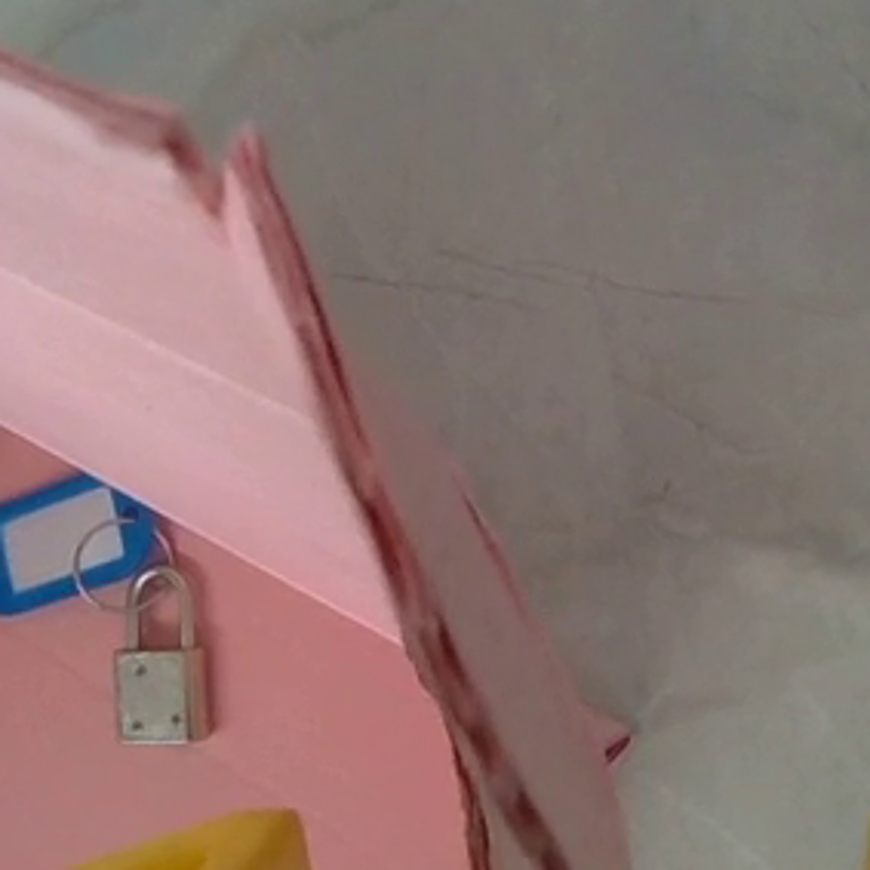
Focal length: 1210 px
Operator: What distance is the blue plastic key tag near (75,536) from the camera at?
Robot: About 9.4 in.
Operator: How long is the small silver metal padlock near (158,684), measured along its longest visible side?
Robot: About 1.3 in.
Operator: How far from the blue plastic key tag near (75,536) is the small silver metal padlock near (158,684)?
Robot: About 1.4 in.
